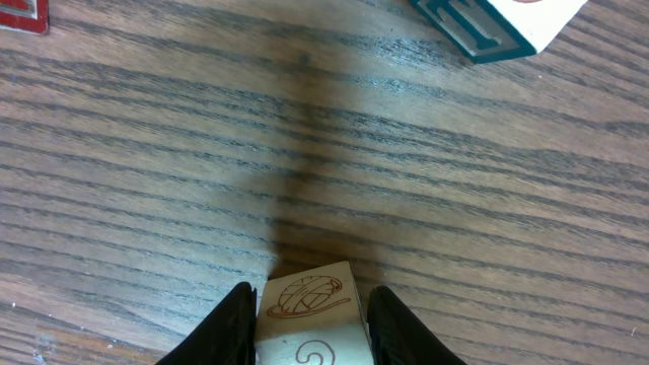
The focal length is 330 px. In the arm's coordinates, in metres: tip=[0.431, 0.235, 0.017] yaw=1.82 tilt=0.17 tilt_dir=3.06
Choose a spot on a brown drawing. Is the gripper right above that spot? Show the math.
Brown drawing: pixel (307, 294)
Going straight down, the gripper lands at: (320, 301)
Offset right in the image ≈ -0.004 m
Offset up in the image ≈ 0.001 m
Image right, in the arm's axes = (cos(yaw), sin(yaw)) = (cos(1.82), sin(1.82)) = (-0.247, 0.969)
Image up, in the arm's axes = (-sin(yaw), cos(yaw)) = (-0.969, -0.247)
Move = offset right × image right + offset up × image up = -0.004 × (-0.247, 0.969) + 0.001 × (-0.969, -0.247) = (0.000, -0.004) m
Goal = tip + move = (0.431, 0.235) + (0.000, -0.004) = (0.431, 0.231) m
Length of the move = √(0.000² + (-0.004)²) = 0.004 m
Lined up (within 0.02 m)? 0.004 < 0.02, so yes
